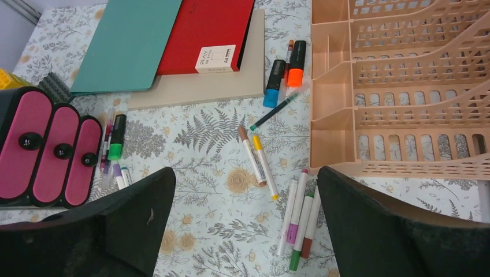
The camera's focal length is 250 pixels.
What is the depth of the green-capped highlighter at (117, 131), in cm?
55.9
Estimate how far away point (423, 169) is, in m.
0.34
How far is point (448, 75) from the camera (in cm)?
39.7
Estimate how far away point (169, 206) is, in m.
0.14
